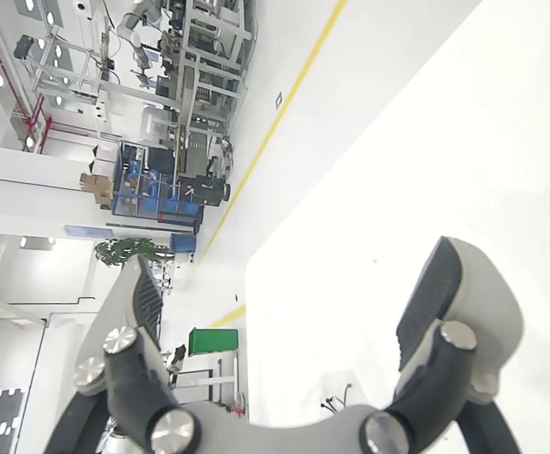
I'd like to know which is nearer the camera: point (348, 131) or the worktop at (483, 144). The worktop at (483, 144)
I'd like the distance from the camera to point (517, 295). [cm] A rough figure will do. 20 centimetres
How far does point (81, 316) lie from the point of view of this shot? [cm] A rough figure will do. 627 centimetres
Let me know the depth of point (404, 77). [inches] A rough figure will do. 48 inches
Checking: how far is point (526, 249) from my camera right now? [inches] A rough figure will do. 8 inches
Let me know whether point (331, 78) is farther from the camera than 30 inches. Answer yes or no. Yes
